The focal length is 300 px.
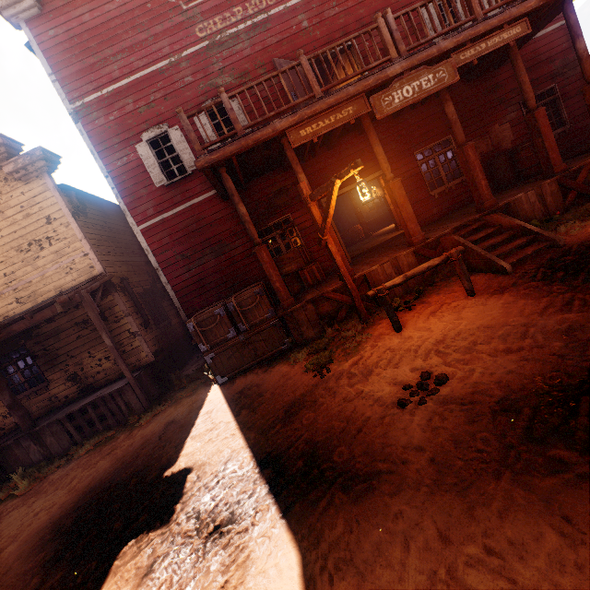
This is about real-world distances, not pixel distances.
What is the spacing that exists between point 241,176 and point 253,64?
13.4ft

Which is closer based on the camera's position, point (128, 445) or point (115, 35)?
point (128, 445)

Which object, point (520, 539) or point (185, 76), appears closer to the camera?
point (520, 539)

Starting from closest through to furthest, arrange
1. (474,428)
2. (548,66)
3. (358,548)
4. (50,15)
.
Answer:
(358,548) < (474,428) < (50,15) < (548,66)

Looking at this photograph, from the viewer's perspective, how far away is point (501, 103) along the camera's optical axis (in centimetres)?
992

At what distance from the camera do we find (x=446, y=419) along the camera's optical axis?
9.68ft

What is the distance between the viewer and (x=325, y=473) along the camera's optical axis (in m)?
3.01

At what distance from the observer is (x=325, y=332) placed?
720cm

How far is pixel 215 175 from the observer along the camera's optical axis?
764 centimetres

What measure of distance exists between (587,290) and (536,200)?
4.61 meters

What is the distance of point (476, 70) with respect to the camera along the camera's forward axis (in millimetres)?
9258

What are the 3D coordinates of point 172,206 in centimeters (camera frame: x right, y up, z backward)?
(-392, 283, -947)

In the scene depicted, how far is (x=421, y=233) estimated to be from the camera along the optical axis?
24.0 feet

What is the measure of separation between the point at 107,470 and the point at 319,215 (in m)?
6.57

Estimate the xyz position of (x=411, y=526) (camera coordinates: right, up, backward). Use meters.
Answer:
(0.85, -1.69, -2.16)

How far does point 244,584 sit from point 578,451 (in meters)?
2.71

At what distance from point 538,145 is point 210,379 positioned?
34.2 feet

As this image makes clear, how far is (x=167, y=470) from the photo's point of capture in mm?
4617

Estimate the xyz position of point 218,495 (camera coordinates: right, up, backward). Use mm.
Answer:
(-910, -2371, -3488)

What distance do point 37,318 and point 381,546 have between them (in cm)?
895

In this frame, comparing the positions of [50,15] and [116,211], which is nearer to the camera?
[50,15]

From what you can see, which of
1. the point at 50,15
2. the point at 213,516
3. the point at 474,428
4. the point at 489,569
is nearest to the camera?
the point at 489,569

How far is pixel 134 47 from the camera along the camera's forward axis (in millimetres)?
8906
